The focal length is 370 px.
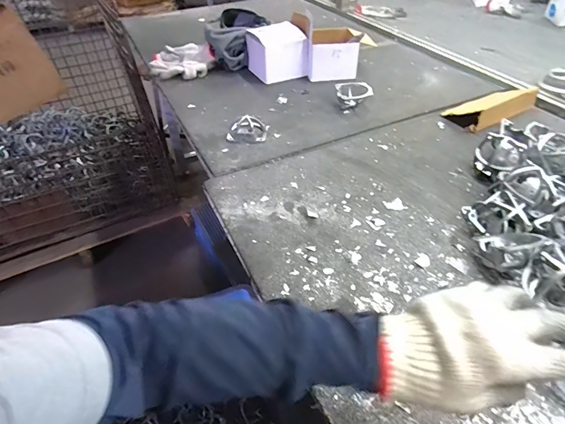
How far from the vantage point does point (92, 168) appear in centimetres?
142.4

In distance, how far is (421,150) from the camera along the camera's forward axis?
75.7cm

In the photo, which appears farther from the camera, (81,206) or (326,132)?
(81,206)

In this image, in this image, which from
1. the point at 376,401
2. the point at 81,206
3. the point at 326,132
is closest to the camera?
the point at 376,401

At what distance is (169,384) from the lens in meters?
0.300

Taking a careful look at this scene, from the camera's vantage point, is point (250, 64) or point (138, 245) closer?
point (250, 64)

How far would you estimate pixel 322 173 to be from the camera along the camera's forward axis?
0.700 metres

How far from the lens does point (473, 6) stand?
1.534m

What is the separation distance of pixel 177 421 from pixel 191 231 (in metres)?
0.779

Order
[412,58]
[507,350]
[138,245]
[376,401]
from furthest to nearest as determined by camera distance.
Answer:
[138,245]
[412,58]
[376,401]
[507,350]

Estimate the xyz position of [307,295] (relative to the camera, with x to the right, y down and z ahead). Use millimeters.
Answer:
(34, 113, 500)

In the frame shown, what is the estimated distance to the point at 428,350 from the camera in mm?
317

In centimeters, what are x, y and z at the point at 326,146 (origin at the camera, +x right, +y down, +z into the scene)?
(9.3, -13.8, 77.3)

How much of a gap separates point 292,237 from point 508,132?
0.488m

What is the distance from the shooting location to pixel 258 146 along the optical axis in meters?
0.765

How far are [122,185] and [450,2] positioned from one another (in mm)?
1558

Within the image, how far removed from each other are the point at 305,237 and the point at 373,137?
34.0cm

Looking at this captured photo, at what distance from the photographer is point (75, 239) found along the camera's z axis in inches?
55.21

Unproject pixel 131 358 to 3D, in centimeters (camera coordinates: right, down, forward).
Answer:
(-11.3, 10.9, 27.3)

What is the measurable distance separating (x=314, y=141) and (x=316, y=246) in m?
0.301

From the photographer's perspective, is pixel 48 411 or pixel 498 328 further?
pixel 498 328

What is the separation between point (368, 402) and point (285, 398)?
124 millimetres

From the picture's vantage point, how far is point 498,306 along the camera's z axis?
329 millimetres
